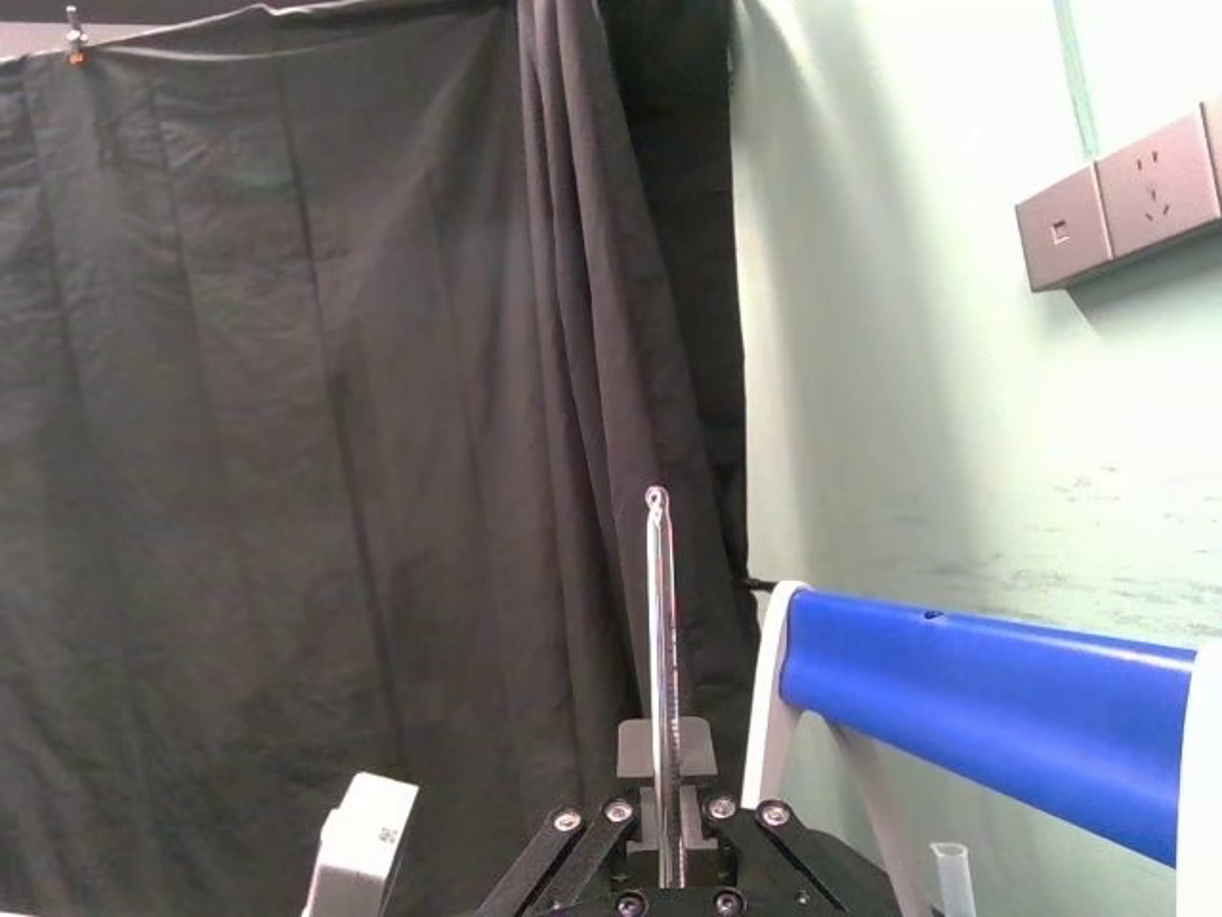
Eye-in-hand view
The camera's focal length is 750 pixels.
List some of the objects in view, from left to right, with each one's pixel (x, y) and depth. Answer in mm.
1. metal clip: [77, 41], 1154 mm
2. black curtain: [352, 354], 1146 mm
3. white plastic device: [356, 864], 236 mm
4. black curtain: [671, 62], 1188 mm
5. clear plastic tube: [953, 862], 409 mm
6. grey wall socket: [1062, 228], 656 mm
7. grey wall socket: [1159, 188], 571 mm

